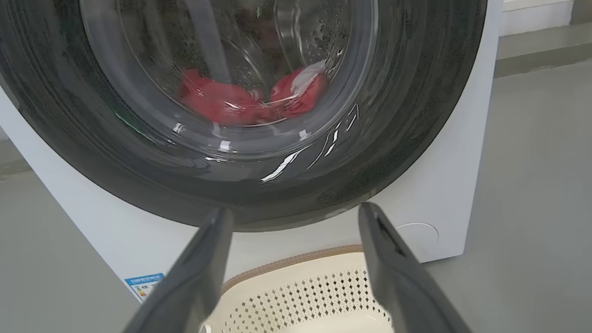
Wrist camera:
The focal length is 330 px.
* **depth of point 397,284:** 7 cm.
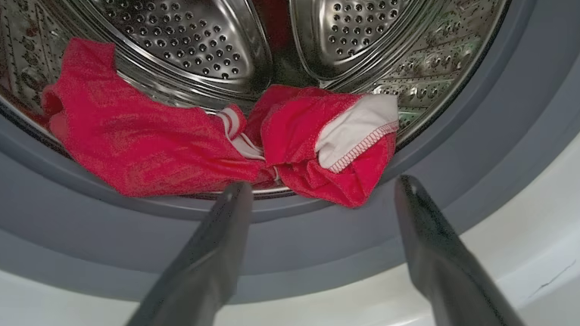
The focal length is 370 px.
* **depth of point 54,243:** 20 cm.
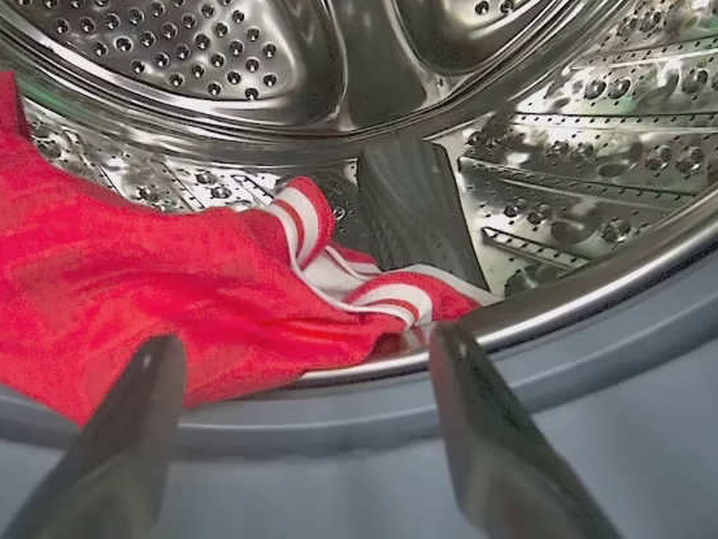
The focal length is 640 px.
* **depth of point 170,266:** 17 cm.
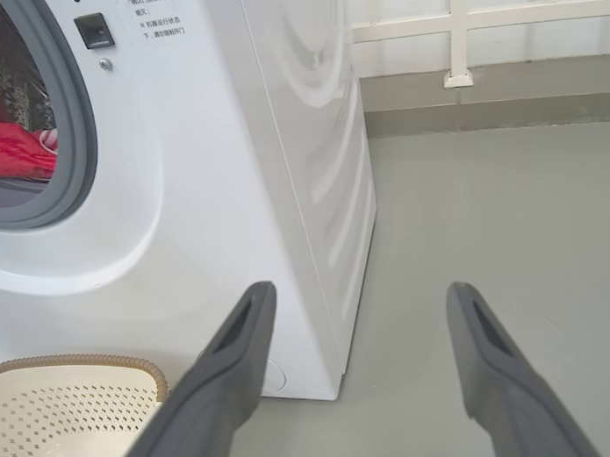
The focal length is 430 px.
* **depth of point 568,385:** 47 cm.
